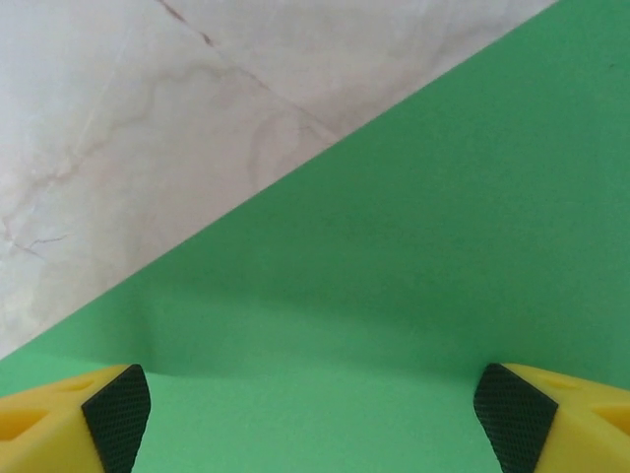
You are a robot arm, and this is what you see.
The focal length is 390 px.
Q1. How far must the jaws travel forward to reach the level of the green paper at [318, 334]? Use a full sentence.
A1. The axial distance from the jaws to the green paper at [318, 334] is 0.5 cm.

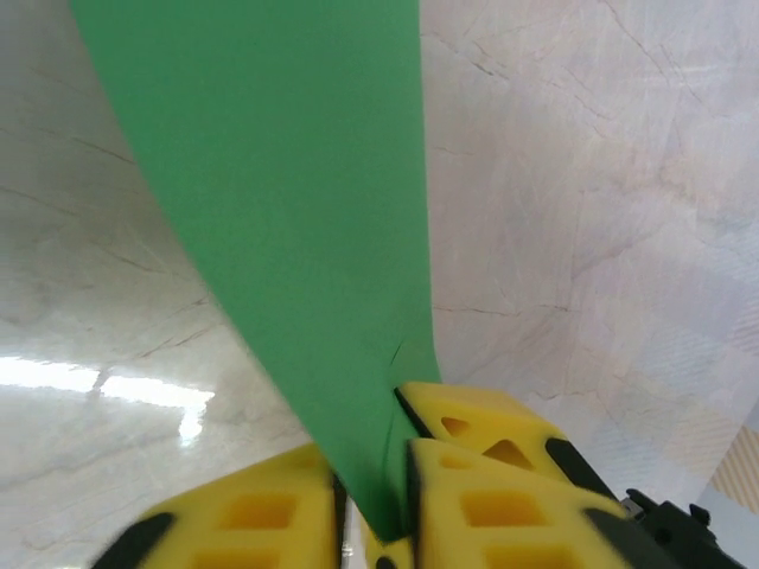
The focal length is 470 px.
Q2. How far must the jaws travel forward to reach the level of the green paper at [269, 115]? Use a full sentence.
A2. The axial distance from the jaws to the green paper at [269, 115] is 4.7 cm.

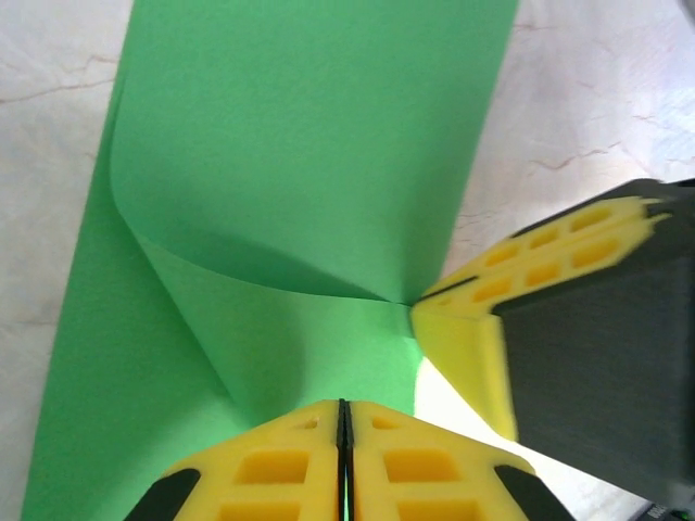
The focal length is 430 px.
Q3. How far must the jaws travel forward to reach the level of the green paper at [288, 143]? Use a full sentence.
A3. The axial distance from the jaws to the green paper at [288, 143] is 3.4 cm.

